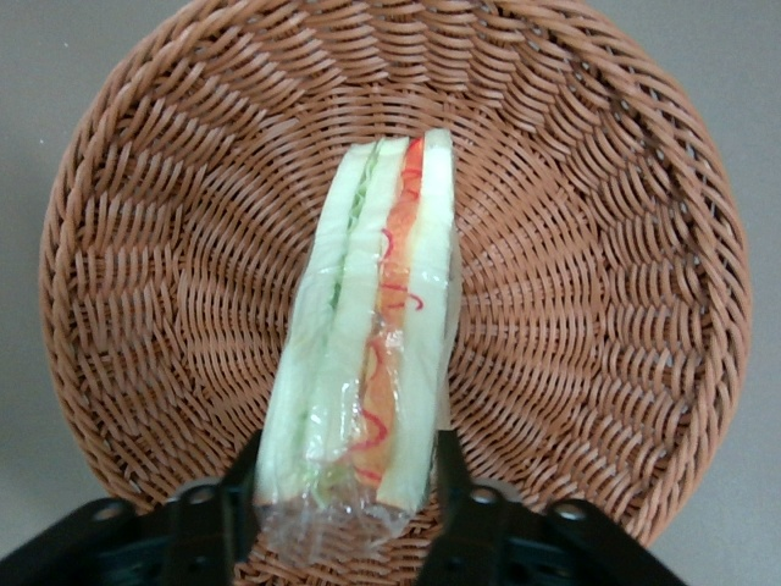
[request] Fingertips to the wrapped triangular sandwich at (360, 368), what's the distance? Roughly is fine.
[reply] 0.04 m.
